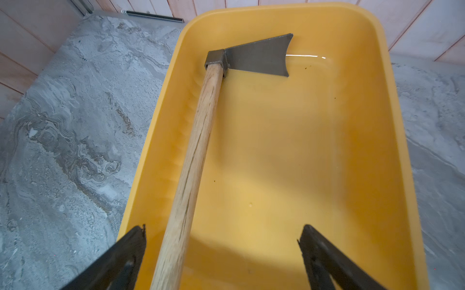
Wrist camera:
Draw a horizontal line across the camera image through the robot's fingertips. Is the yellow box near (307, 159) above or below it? In the camera image, the yellow box near (307, 159) is above the robot's fingertips.
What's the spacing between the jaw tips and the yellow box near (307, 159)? The yellow box lies roughly 16.4 cm from the fingertips.
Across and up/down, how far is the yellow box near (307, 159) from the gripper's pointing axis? The in-plane displacement from the gripper axis to the yellow box near (307, 159) amounts to 10.9 cm to the right and 2.6 cm down.
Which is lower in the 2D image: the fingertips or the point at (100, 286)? The point at (100, 286) is lower in the 2D image.
